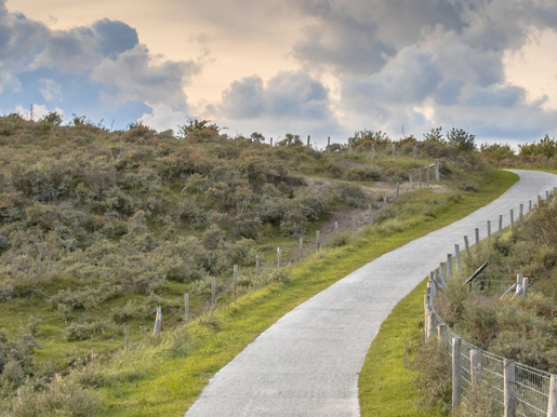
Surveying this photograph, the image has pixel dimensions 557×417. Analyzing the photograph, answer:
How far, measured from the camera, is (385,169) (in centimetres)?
5617

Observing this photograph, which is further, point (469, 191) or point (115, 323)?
point (469, 191)

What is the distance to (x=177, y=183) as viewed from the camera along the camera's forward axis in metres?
48.1

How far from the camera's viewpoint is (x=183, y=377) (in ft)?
48.9

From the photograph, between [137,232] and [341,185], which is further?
[341,185]

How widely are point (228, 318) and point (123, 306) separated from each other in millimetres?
9354

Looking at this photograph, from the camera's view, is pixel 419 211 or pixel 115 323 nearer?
pixel 115 323

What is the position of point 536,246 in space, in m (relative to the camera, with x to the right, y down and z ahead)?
(8.91, 1.31, 26.18)

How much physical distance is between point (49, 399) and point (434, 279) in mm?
11210

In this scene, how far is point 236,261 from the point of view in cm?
3693

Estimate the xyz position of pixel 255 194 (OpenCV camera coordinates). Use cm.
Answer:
(-129, -77, 4633)

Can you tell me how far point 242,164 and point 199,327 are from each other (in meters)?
30.6

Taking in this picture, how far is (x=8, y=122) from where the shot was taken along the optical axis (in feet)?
202

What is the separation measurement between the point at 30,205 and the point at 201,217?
857 centimetres

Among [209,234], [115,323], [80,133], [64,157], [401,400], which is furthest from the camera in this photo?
[80,133]

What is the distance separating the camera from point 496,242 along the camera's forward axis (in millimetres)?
28304

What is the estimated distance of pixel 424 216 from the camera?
136 ft

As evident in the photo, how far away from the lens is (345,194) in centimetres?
4795

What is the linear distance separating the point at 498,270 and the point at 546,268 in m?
1.59

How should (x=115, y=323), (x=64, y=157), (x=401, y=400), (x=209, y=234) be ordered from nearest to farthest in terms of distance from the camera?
(x=401, y=400) → (x=115, y=323) → (x=209, y=234) → (x=64, y=157)

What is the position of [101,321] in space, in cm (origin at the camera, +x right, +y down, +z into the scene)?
(-624, 402, 2826)

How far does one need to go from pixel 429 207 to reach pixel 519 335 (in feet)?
95.8

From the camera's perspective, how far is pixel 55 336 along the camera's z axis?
27.4m
